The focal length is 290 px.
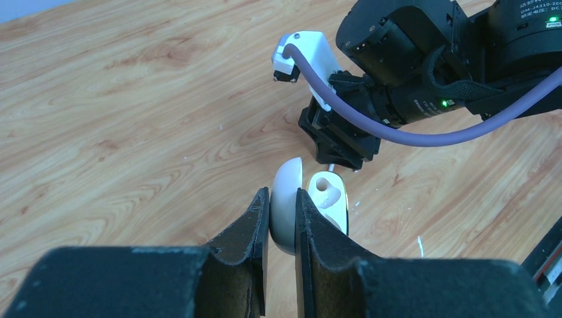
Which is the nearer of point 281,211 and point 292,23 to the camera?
point 281,211

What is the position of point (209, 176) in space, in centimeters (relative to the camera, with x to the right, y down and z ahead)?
(-10.2, 2.0, 37.9)

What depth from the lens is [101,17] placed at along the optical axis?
429 mm

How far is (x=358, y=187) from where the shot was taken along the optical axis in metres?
0.410

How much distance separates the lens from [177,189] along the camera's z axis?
367mm

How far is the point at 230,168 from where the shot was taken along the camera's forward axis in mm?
388

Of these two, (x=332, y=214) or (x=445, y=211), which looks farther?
(x=445, y=211)

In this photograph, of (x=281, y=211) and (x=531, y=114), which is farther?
(x=531, y=114)

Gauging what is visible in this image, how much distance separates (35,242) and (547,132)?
790 millimetres

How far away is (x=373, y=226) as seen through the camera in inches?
15.57

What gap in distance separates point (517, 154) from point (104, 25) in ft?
2.278

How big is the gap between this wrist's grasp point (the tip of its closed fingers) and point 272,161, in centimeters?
25.3

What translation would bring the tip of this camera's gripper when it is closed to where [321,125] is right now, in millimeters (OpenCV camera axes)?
(36, -54, 139)

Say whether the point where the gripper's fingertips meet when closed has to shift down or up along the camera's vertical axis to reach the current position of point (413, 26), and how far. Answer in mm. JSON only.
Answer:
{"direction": "up", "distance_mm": 108}

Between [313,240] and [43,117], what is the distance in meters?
0.437

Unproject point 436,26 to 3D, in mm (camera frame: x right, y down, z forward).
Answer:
(98, -88, 184)

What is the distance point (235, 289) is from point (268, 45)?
0.467 meters

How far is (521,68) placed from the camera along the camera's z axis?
181 mm

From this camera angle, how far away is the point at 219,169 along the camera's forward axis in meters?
0.385

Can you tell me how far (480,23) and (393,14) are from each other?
0.086m

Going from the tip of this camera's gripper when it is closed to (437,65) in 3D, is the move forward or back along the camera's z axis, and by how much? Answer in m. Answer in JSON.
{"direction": "forward", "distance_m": 0.060}

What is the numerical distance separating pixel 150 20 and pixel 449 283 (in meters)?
0.524

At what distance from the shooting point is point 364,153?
31.8 cm

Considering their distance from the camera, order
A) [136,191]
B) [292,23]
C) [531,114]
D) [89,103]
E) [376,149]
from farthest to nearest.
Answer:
[292,23]
[89,103]
[136,191]
[376,149]
[531,114]

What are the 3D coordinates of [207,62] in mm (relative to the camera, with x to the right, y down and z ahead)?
(-120, -151, 435)

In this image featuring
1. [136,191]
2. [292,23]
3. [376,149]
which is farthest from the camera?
[292,23]

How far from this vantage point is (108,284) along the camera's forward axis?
0.031m
